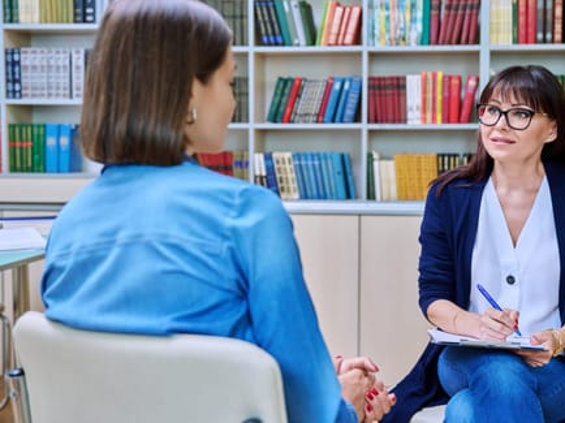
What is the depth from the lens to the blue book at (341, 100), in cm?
359.2
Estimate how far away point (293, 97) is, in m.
3.641
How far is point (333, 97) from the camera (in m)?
3.598
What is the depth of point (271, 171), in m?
3.611
